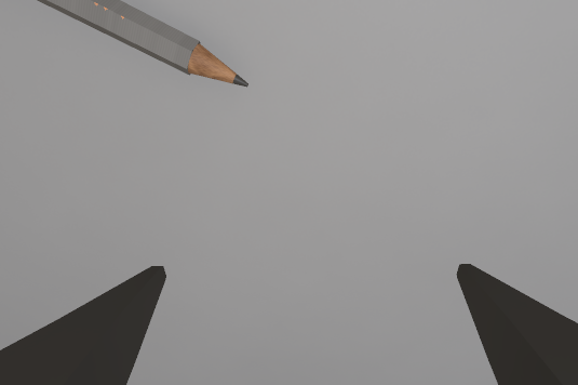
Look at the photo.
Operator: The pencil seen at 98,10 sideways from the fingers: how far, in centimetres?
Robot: 5.5 cm left.
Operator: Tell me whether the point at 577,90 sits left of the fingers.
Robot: No.
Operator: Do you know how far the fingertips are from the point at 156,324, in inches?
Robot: 3.8 in.
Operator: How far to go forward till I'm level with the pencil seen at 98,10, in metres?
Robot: 0.019 m.
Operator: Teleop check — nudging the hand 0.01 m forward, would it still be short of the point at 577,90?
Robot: Yes.
